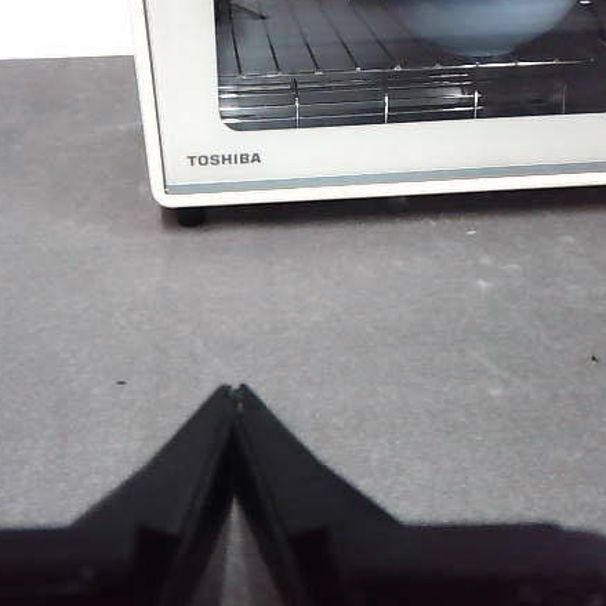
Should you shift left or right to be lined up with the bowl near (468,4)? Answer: Right for the bowl near (468,4).
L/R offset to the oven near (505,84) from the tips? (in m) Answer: From here, 0.145 m right.
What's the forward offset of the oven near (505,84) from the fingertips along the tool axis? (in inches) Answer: The oven near (505,84): 9.7 in.
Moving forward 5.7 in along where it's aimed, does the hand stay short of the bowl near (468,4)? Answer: Yes.
